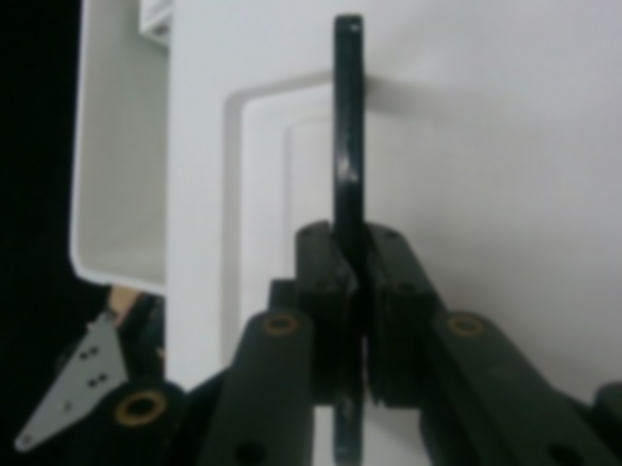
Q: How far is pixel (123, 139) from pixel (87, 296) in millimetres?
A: 885
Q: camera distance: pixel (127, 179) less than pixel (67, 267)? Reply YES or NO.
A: YES.
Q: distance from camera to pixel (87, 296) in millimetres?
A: 1064
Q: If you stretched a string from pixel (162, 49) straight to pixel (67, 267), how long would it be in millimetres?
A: 872
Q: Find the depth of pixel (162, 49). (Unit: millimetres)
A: 340
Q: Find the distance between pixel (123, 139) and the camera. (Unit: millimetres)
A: 321
